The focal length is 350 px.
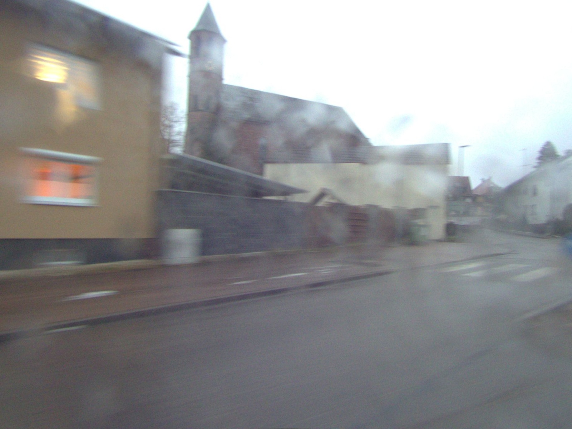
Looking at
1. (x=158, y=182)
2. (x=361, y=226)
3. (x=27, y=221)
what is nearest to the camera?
(x=27, y=221)

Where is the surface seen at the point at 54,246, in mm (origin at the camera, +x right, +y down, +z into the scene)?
(-5899, 777, 9018)

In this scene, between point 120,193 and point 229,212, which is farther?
point 229,212

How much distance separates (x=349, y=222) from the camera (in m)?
16.3

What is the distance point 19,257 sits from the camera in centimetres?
836

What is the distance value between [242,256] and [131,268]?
11.9 ft

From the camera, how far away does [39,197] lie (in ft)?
28.7

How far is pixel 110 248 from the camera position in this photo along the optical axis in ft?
32.4

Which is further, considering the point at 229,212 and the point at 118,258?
the point at 229,212

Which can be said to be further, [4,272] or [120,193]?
[120,193]

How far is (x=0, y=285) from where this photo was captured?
8168mm

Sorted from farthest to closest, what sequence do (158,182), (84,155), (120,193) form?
(158,182), (120,193), (84,155)

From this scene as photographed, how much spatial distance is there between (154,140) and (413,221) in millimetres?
13479

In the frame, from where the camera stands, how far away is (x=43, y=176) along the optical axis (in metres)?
8.79

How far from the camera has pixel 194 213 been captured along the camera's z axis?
10750 millimetres

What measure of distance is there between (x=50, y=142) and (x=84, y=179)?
3.76 feet

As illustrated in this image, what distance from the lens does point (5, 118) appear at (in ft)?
26.9

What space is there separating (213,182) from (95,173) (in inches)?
246

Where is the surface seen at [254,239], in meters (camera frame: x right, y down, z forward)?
(-1.10, 0.84, 12.36)

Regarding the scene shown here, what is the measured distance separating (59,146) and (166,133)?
4523mm

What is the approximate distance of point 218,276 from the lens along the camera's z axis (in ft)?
26.0

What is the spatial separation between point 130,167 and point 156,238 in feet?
6.87

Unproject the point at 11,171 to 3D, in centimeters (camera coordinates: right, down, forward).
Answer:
(-640, -95, 829)
